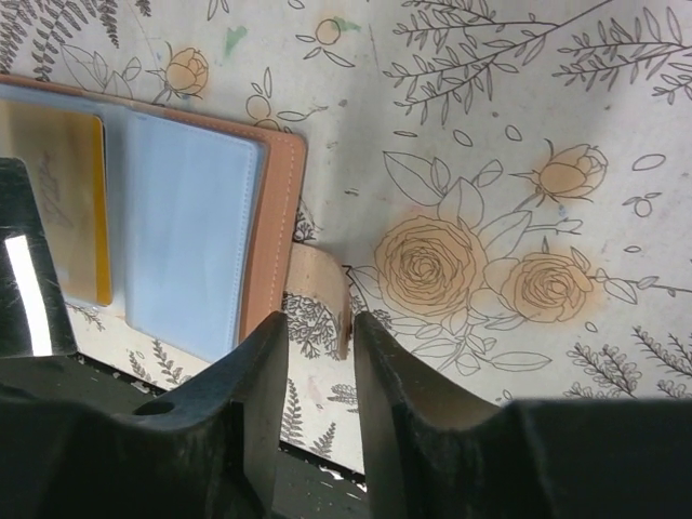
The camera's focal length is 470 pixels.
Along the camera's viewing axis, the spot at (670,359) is 161 mm out.
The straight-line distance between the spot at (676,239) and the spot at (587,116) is 47 mm.
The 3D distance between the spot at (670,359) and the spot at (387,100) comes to 129 mm.
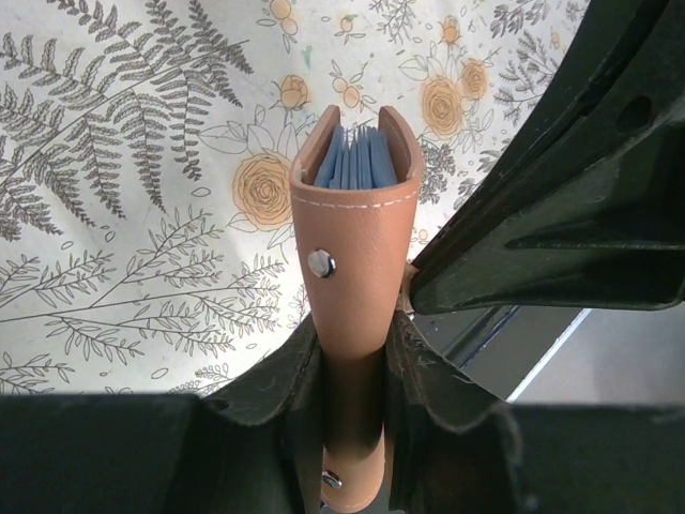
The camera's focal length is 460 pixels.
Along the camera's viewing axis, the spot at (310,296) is 104 mm out.
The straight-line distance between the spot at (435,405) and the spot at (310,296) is 42 mm.
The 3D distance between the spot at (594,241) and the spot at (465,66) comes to 249 mm.
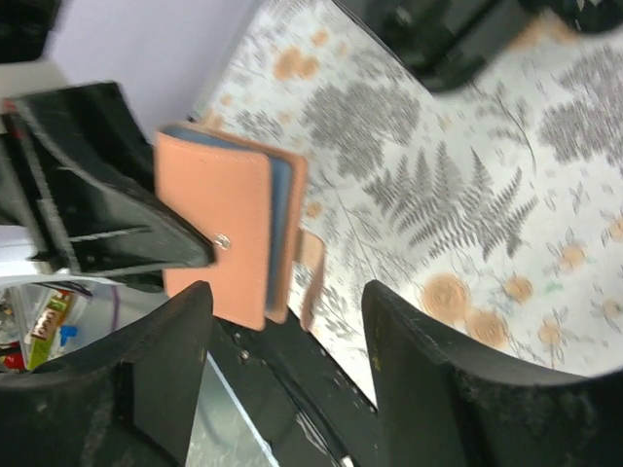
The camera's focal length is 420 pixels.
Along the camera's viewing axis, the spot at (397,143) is 419 mm out.
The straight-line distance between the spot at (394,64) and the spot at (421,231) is 182 mm.
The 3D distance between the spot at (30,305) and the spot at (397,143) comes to 950 mm.
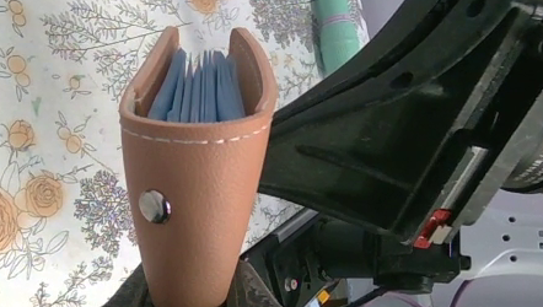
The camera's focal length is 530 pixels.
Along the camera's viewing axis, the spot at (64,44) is 346 mm out.
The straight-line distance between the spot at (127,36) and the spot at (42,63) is 83 mm.
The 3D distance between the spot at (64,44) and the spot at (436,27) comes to 240 mm.
